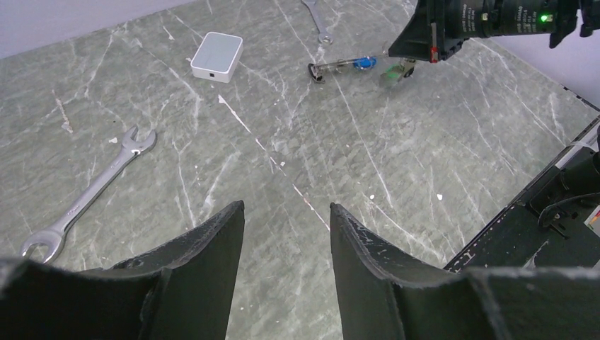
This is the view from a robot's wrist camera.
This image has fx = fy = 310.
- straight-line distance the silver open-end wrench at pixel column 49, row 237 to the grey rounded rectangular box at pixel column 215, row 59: 14 in
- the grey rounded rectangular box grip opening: 3 in
